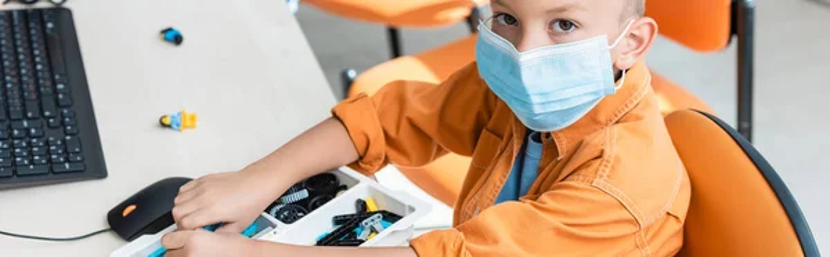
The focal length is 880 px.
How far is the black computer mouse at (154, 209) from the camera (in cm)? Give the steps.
Endpoints: (109, 226), (192, 178)
Actual size ≈ 10.5 cm
Apparent size = sqrt((192 - 109)^2 + (226 - 178)^2) = 96 px
Depth = focal length * actual size / apparent size = 880 * 10.5 / 96 = 96.2 cm
